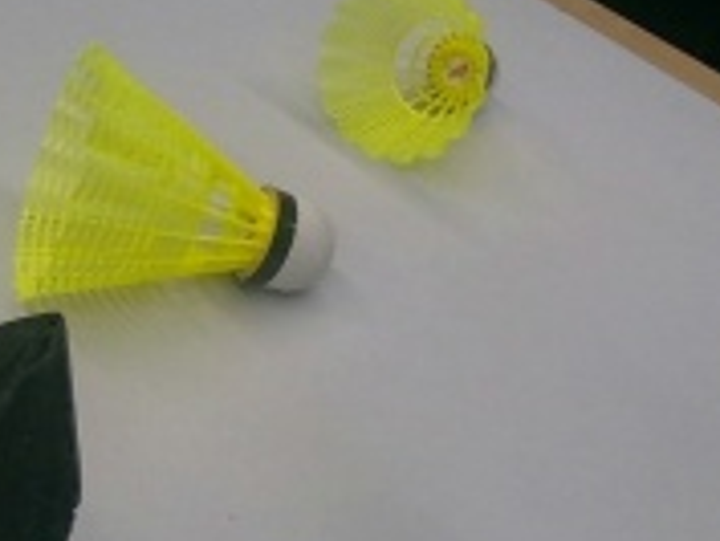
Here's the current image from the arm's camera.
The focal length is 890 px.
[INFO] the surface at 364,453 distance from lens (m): 0.217
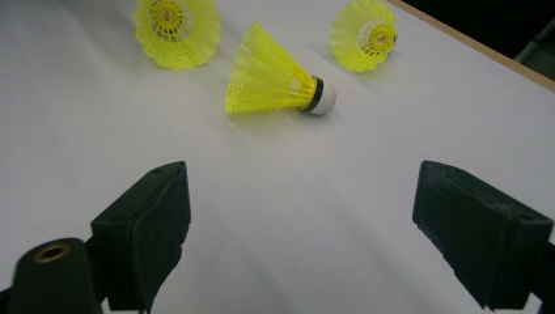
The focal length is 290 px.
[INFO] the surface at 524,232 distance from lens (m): 0.061
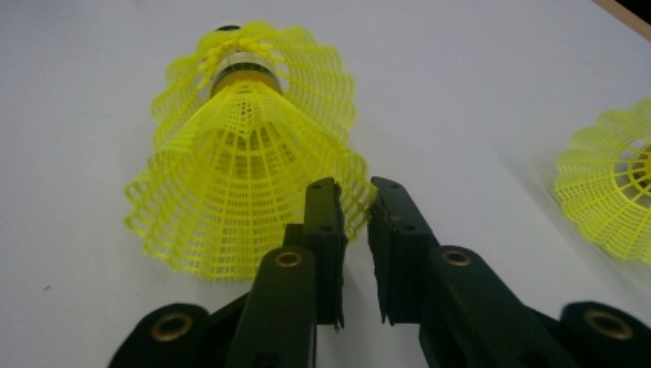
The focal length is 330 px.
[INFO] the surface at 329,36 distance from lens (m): 0.197
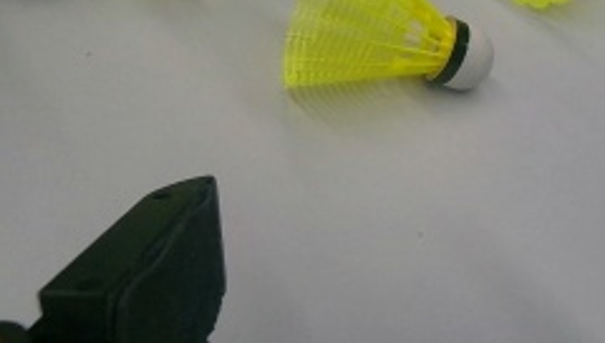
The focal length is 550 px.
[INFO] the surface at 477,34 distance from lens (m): 0.208
